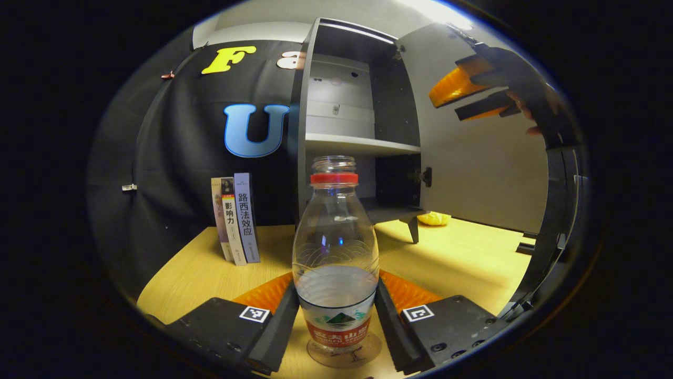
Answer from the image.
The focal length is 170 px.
What distance is there between the grey cabinet at pixel 363,142 and the point at 465,195?
=> Looks like 0.289 m.
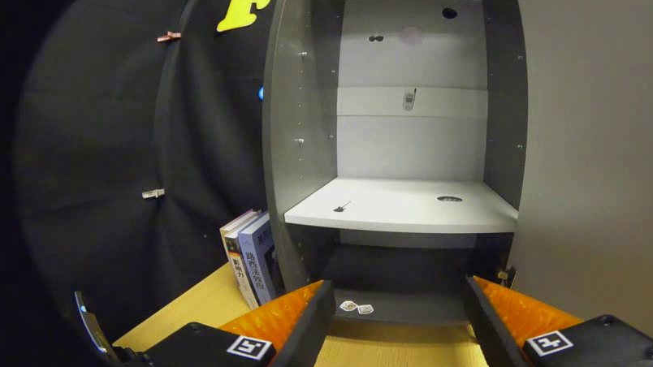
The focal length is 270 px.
What distance is there between the point at 305,66 and the point at 428,273?
=> Looks like 0.513 m.
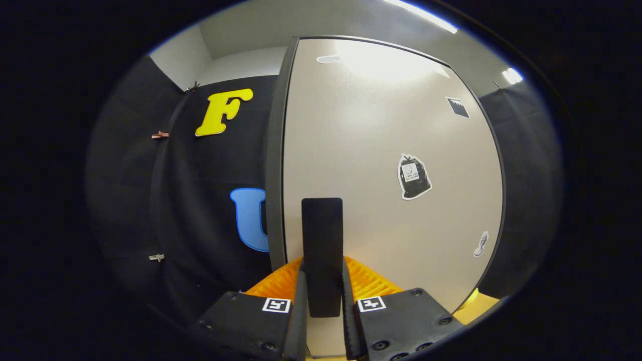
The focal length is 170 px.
What distance is there between the point at 324,154 and the door handle at pixel 322,250?
=> Looks like 0.103 m.
